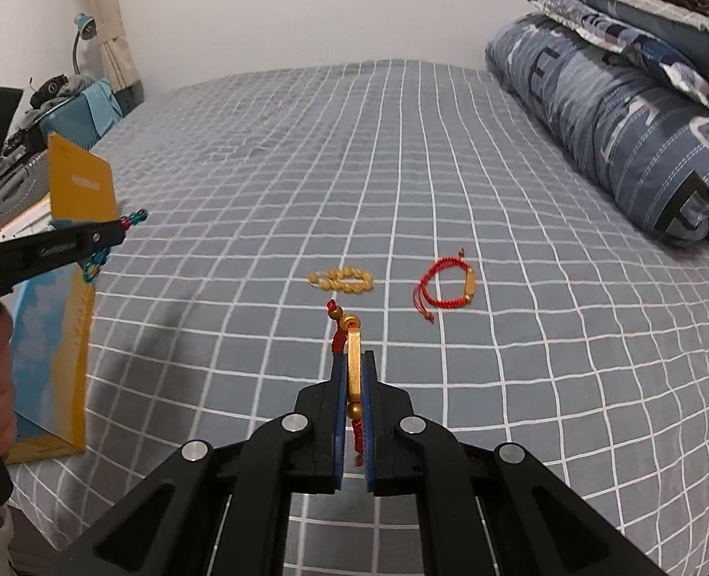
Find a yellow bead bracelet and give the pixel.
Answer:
(342,279)

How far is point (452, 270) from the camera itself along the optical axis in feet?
1.048

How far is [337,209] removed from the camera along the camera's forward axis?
41.6cm

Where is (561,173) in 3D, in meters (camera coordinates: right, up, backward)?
(0.404, 0.222, -0.494)

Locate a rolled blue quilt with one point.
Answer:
(633, 118)

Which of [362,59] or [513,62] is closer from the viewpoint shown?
[513,62]

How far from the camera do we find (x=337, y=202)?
43.1 cm

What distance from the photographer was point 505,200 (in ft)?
1.367

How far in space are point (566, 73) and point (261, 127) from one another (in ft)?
2.344

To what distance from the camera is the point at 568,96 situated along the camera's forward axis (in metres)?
0.441

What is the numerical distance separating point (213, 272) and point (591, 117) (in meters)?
0.655

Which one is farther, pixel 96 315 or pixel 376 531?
pixel 96 315

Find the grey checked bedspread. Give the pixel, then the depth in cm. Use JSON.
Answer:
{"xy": [400, 164], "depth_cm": 51.2}

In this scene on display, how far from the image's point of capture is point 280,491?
5.3cm

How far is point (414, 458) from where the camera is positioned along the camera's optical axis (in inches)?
2.59

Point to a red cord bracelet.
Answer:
(352, 360)

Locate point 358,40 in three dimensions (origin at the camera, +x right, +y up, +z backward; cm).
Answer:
(1.1, 85.4, -85.4)

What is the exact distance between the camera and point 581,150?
18.12 inches

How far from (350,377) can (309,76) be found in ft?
3.536

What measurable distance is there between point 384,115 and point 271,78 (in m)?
0.525
